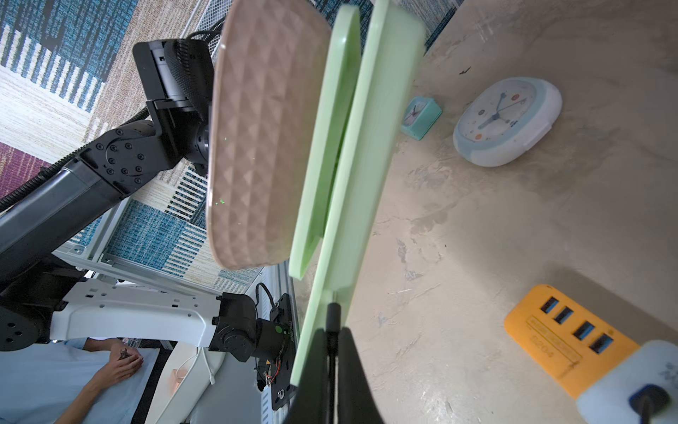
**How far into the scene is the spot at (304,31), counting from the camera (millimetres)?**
Roughly 95 millimetres from the viewpoint.

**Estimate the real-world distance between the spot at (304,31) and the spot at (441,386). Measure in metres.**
0.300 metres or so.

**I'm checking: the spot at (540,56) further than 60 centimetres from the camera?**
No

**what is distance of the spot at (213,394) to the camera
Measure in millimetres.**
Maybe 638 millimetres.

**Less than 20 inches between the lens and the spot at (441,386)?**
Yes

